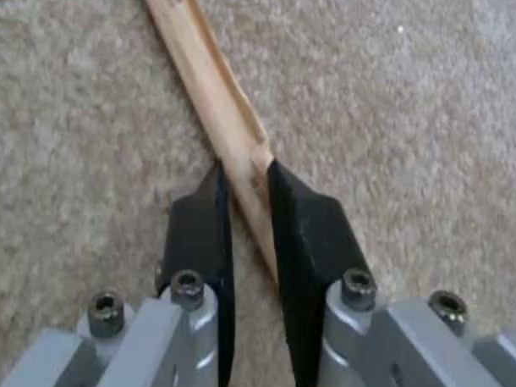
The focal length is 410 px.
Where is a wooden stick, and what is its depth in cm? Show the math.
Location: (237, 134)
Opposite edges: (185, 86), (229, 66)
Apparent size = sqrt((229 - 185)^2 + (86 - 66)^2) = 48 px
Physical size ≈ 1.7 cm
Depth = focal length * physical size / apparent size = 410 * 1.7 / 48 = 14.5 cm
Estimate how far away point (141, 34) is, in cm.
14.7
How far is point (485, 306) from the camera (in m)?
0.20
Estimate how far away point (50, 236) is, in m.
0.11
